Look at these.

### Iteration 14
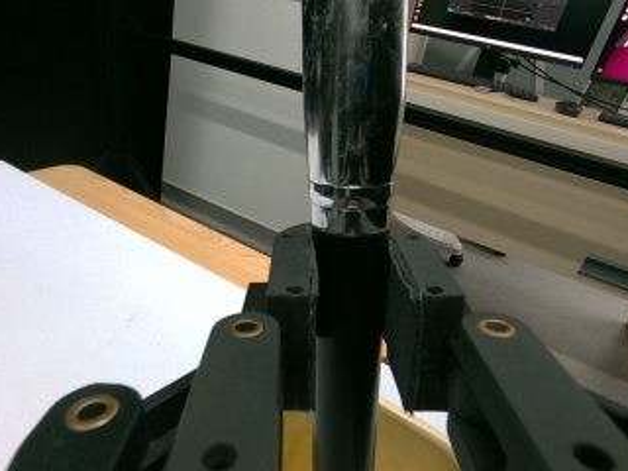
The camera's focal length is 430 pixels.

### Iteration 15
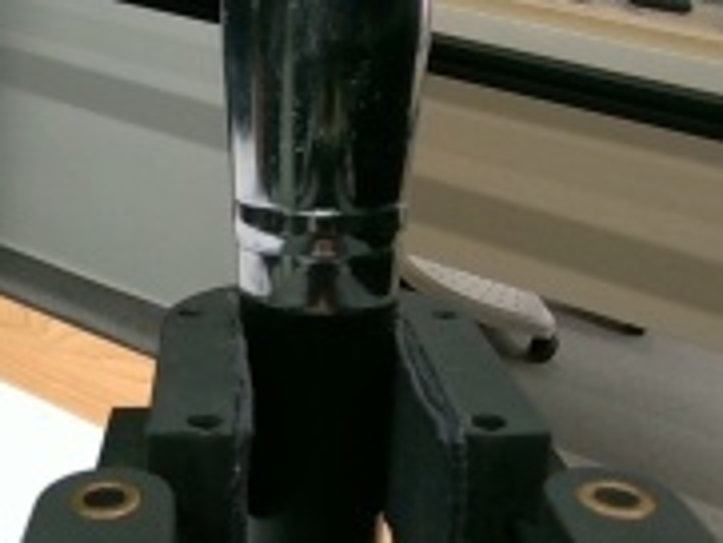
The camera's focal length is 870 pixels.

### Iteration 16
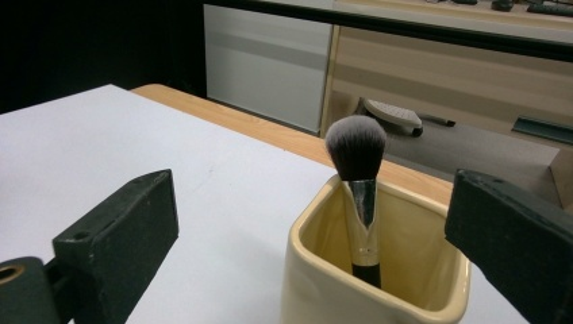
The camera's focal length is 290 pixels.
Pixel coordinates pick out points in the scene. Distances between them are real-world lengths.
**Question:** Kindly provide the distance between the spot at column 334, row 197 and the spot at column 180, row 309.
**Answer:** Somewhere around 0.14 m.

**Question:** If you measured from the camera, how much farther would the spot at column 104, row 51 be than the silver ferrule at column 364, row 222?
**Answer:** The spot at column 104, row 51 is farther by 0.98 m.

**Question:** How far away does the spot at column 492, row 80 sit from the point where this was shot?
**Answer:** 1.10 m, roughly.

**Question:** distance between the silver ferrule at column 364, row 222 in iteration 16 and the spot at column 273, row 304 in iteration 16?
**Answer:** About 0.11 m apart.

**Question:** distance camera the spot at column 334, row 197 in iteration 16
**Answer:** Maybe 0.19 m.

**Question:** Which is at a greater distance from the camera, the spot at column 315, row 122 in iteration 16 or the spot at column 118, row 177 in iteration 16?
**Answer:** The spot at column 315, row 122 in iteration 16 is deeper.

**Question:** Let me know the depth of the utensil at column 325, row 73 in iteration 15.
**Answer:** Close to 0.07 m.

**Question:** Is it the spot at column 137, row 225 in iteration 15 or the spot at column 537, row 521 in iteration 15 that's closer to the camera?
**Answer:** The spot at column 537, row 521 in iteration 15 sits closer.

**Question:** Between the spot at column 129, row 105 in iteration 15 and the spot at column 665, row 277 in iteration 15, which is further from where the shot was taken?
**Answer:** The spot at column 129, row 105 in iteration 15 lies farther out.

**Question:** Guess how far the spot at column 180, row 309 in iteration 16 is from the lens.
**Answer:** It's 0.22 m away.

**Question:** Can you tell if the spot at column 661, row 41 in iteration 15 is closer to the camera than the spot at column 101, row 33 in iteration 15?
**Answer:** yes

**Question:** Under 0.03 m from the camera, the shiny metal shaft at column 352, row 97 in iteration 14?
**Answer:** no

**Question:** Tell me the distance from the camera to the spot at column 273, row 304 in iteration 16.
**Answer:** Approximately 0.23 m.

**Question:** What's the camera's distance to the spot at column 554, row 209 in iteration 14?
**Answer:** It's about 1.19 m away.

